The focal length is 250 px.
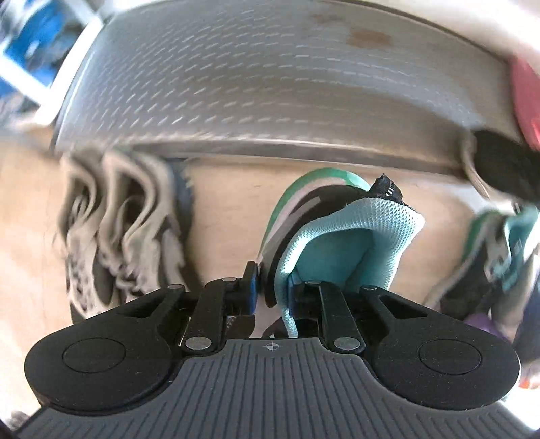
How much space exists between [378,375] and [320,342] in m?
0.019

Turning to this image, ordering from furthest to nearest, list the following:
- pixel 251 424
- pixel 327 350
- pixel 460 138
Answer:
1. pixel 460 138
2. pixel 327 350
3. pixel 251 424

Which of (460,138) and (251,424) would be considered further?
(460,138)

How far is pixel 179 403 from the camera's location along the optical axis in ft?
0.134

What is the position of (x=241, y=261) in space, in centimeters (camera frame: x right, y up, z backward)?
(-3.3, -4.4, -25.0)

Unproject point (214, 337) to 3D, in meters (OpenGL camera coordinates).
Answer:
(-0.017, -0.033, -0.063)

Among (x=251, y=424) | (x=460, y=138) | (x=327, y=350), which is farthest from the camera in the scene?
(x=460, y=138)

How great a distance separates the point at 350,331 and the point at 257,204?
19.7 cm

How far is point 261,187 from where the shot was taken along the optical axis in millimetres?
255

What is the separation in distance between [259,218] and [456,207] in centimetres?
23.7

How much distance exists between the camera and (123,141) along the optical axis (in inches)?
9.32

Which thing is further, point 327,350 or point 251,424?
point 327,350

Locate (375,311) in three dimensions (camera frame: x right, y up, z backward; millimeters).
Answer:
(33, -30, -74)

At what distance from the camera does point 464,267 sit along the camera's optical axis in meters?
0.243

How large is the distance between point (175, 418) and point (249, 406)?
0.016 meters

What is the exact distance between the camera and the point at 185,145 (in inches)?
9.53

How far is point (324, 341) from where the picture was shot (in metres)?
0.064

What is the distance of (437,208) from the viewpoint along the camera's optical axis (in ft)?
0.825

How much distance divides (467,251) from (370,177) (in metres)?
0.161

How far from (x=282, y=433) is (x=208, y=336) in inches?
1.41

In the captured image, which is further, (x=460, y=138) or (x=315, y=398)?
(x=460, y=138)

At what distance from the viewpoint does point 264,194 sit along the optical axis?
0.254 metres

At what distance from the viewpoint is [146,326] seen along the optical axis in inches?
2.49
